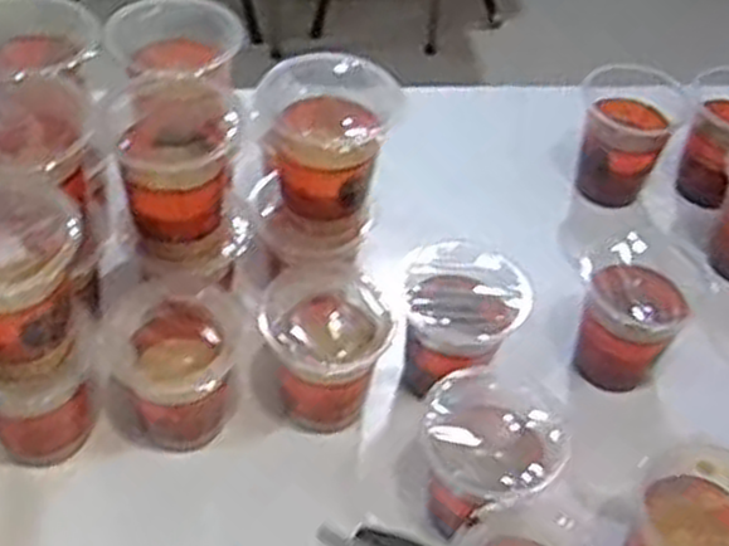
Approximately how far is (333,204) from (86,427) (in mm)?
230

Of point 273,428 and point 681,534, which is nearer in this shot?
point 681,534

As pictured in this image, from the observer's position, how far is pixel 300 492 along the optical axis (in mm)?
665

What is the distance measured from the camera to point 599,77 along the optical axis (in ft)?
2.94

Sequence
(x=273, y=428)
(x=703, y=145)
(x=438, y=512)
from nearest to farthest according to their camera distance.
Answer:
1. (x=438, y=512)
2. (x=273, y=428)
3. (x=703, y=145)

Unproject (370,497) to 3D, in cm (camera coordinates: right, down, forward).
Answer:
(0.4, 15.1, 66.3)

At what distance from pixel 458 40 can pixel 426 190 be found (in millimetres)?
1654

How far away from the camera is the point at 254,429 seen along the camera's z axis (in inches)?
27.78

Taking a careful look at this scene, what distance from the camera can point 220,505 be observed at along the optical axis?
0.66 m

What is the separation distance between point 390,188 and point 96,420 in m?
0.32

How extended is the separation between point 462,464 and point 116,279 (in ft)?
0.95

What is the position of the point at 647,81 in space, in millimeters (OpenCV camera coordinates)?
(253, -171, 882)

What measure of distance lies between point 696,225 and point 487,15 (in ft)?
5.28

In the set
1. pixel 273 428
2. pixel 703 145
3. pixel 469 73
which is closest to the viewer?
pixel 273 428

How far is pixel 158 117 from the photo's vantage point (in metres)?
0.67

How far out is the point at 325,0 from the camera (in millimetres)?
2388

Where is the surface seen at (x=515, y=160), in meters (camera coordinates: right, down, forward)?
(0.134, -0.100, 0.875)

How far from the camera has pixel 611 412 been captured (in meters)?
0.72

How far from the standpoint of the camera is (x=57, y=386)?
2.017 feet

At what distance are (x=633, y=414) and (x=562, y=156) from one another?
0.26 metres

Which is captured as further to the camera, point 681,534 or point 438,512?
point 438,512

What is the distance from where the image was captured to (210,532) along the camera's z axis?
25.60 inches

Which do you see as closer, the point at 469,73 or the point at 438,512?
the point at 438,512
